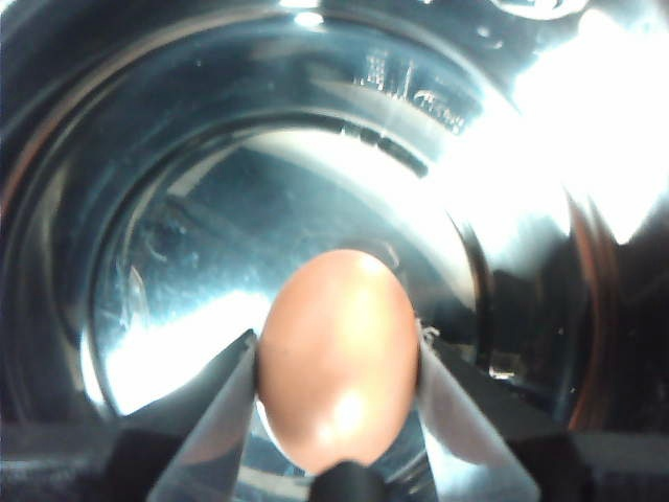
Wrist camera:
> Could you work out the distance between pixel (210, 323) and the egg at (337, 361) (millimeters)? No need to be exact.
74 millimetres
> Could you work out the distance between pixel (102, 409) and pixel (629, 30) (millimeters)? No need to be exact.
186 millimetres
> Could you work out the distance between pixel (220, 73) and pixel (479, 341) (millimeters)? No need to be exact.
120 millimetres
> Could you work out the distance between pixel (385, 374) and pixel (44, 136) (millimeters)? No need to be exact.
117 millimetres
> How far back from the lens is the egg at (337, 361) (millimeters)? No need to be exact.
111 millimetres
